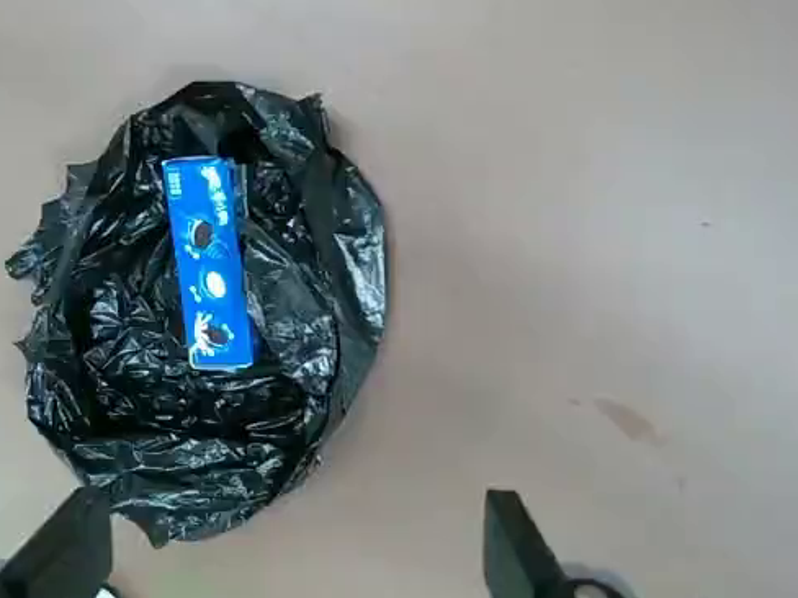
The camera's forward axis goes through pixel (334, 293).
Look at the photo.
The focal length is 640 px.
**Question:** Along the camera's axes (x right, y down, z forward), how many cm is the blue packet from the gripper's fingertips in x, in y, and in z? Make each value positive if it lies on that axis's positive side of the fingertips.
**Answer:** [-9.7, -13.7, 33.6]

